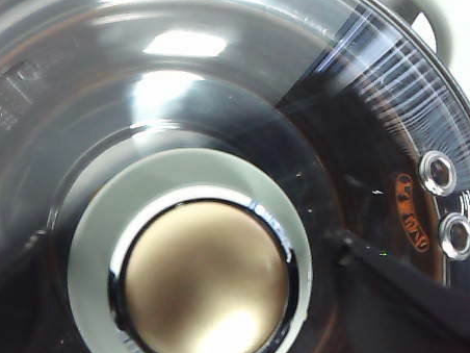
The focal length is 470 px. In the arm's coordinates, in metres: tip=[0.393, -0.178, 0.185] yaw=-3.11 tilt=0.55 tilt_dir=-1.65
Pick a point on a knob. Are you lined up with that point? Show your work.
Knob: pixel (206, 283)
Going straight down, the gripper lands at: (187, 242)
Offset right in the picture ≈ 0.003 m
Offset up in the picture ≈ -0.010 m
Picture right, in the arm's axes = (cos(yaw), sin(yaw)) = (cos(-3.11), sin(-3.11)) = (-1.000, -0.032)
Picture up, in the arm's axes = (-sin(yaw), cos(yaw)) = (0.032, -1.000)
Move = offset right × picture right + offset up × picture up = 0.003 × (-1.000, -0.032) + (-0.010) × (0.032, -1.000) = (-0.003, 0.010) m
Goal = tip + move = (0.393, -0.178) + (-0.003, 0.010) = (0.390, -0.168) m
Length of the move = √((-0.003)² + 0.010²) = 0.010 m
Lined up (within 0.02 m)? 0.010 < 0.02, so yes
